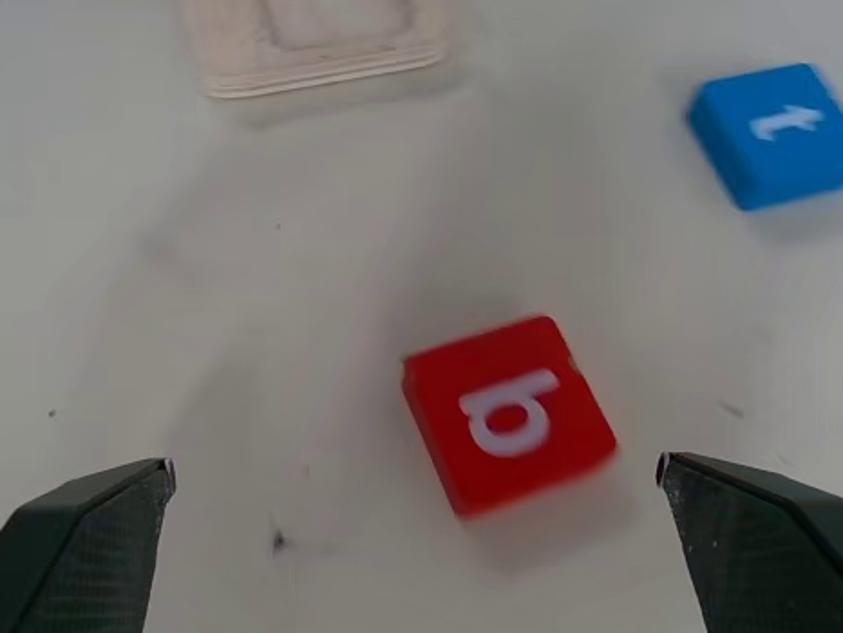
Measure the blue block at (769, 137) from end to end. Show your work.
Real size ≈ 3.5 cm
Opposite edges: (715, 169), (834, 100)
Apparent size = √((834 − 715)² + (169 − 100)²) = 138 px
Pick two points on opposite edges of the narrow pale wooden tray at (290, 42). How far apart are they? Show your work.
Real size ≈ 6.4 cm
Opposite edges: (196, 42), (447, 42)
Apparent size = 447 − 196 = 251 px
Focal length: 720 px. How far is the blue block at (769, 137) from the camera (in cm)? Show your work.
Depth = focal length × real size / apparent size = 720 × 3.5 / 138 = 18.3 cm
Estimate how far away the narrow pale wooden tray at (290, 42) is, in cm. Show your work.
Depth = focal length × real size / apparent size = 720 × 6.4 / 251 = 18.4 cm
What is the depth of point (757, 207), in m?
0.170
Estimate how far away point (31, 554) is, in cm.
6.8
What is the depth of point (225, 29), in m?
0.180
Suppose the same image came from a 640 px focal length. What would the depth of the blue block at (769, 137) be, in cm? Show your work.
Depth = focal length × real size / apparent size = 640 × 3.5 / 138 = 16.2 cm
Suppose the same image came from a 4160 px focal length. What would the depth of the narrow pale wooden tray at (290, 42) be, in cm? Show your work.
Depth = focal length × real size / apparent size = 4160 × 6.4 / 251 = 106.1 cm
